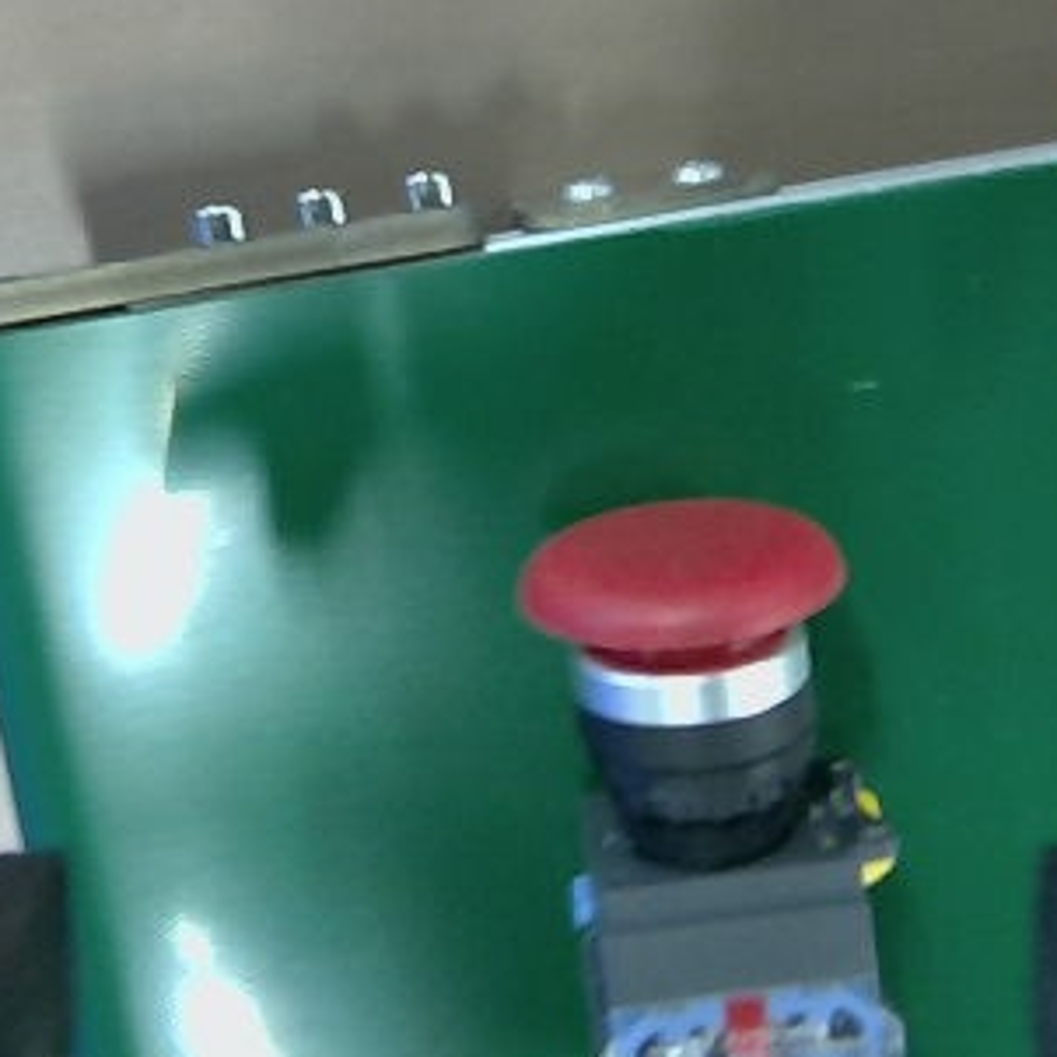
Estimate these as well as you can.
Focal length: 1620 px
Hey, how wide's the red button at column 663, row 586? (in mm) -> 22
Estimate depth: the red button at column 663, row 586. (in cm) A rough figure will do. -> 21
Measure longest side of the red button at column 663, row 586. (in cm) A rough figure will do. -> 4
